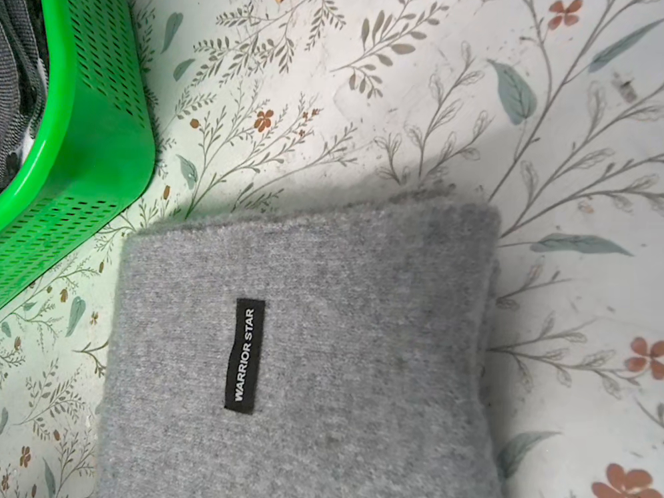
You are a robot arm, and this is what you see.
Can you tell how far the spot at x=626, y=342 is from the camera?
The spot at x=626, y=342 lies at roughly 7.0 inches from the camera.
need distance the spot at x=593, y=288 to the spot at x=626, y=342
The Euclidean distance from the spot at x=593, y=288 to the spot at x=626, y=342 measures 0.9 inches.
Find the real distance, not the image one, between the spot at x=190, y=183 and the spot at x=266, y=240.
Measured in 3D, the distance from the spot at x=190, y=183 to the spot at x=266, y=240 is 4.9 inches.
How far away does the spot at x=266, y=240 sit from the point where this was shot?
The spot at x=266, y=240 appears at a camera distance of 8.9 inches.
How far is the spot at x=582, y=450 from me, looking through this camera?
The camera is separated from the spot at x=582, y=450 by 6.9 inches.
In this picture, how far from the camera is the spot at x=190, y=183?
From where the picture was taken, the spot at x=190, y=183 is about 12.7 inches away.
What's the range from the camera to the spot at x=50, y=256?
The camera sees the spot at x=50, y=256 at a depth of 13.9 inches.
Say how far the spot at x=582, y=450 is from the spot at x=50, y=256.
The straight-line distance between the spot at x=582, y=450 and the spot at x=50, y=256 is 14.9 inches.
